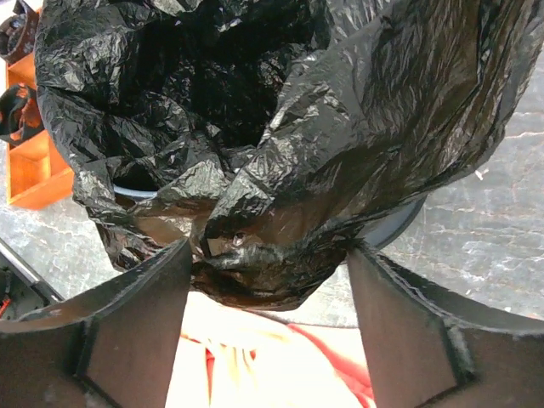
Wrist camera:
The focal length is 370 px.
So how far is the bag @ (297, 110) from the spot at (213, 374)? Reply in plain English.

Best guess: 33.0 cm.

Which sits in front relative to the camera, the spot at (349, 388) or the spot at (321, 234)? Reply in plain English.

The spot at (321, 234) is closer to the camera.

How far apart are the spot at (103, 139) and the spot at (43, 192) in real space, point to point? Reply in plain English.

roughly 43.4 cm

